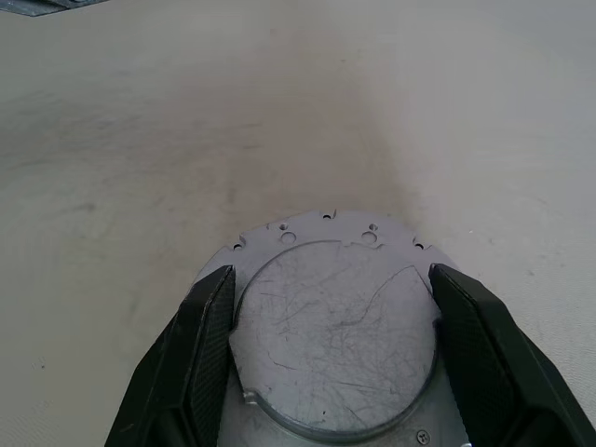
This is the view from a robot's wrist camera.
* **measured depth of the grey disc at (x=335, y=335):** 91 mm
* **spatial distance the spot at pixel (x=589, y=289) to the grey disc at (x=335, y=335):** 109 mm
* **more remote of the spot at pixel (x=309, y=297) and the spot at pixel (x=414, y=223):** the spot at pixel (x=414, y=223)
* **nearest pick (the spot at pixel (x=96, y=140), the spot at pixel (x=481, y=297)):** the spot at pixel (x=481, y=297)
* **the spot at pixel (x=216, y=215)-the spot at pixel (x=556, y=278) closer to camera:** the spot at pixel (x=556, y=278)
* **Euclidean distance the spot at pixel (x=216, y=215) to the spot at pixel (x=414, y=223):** 90 mm
